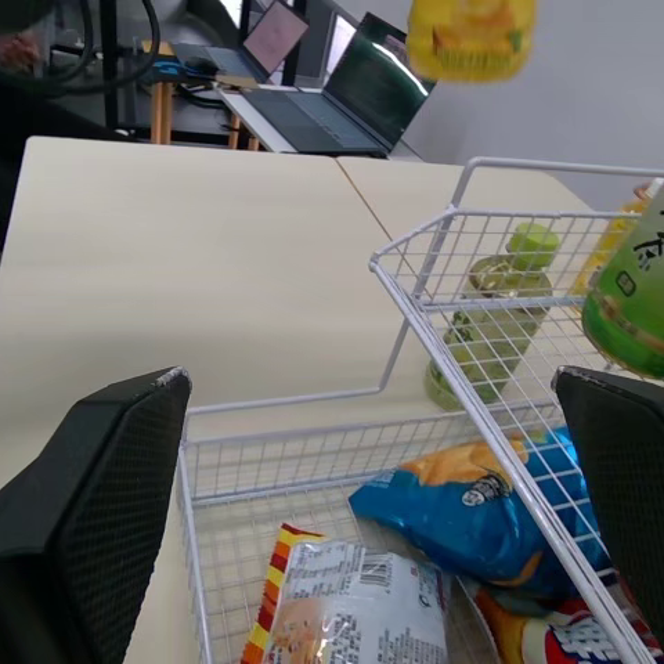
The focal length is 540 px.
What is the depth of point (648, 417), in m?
0.074
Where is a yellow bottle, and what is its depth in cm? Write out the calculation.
Pixel: (462, 40)
Edges: (407, 40), (531, 40)
Span in the image = 531 - 407 = 124 px
True span: about 4.8 cm
Depth = focal length * true span / span in the image = 540 * 4.8 / 124 = 20.9 cm
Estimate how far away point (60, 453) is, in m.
0.067
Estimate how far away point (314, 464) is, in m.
0.361
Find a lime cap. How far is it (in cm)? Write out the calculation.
Pixel: (533, 245)
Edges: (512, 238), (553, 258)
Span in the image = sqrt((553 - 512)^2 + (258 - 238)^2) = 46 px
True span: about 3.1 cm
Depth = focal length * true span / span in the image = 540 * 3.1 / 46 = 36.4 cm
